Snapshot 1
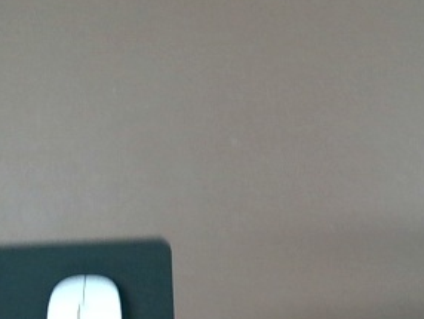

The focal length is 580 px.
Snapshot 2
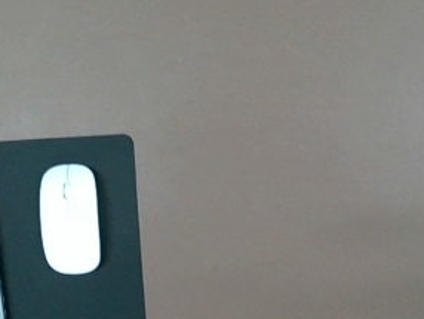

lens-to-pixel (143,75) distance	609 millimetres
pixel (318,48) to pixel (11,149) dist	334 millimetres
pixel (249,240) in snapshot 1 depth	452 millimetres
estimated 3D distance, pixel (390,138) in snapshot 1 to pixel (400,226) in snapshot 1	70 millimetres
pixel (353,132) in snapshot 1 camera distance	457 millimetres
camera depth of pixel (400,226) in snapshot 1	450 millimetres
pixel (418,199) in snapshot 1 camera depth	452 millimetres
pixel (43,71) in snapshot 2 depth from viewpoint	612 millimetres
